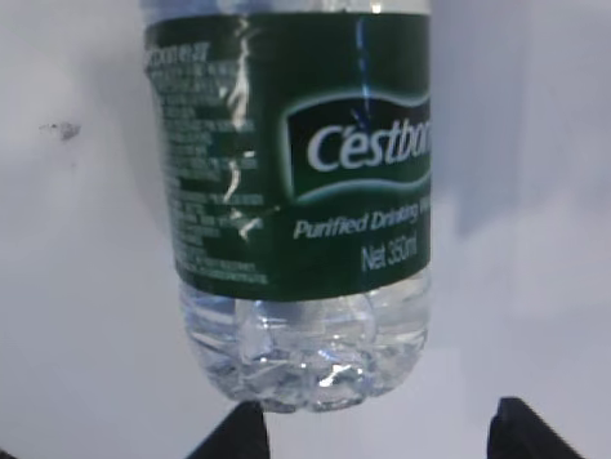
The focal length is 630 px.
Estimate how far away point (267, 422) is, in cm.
20.7
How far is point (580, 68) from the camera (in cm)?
17.5
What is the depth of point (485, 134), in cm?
17.9
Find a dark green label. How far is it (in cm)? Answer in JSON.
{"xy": [294, 115], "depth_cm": 11.6}
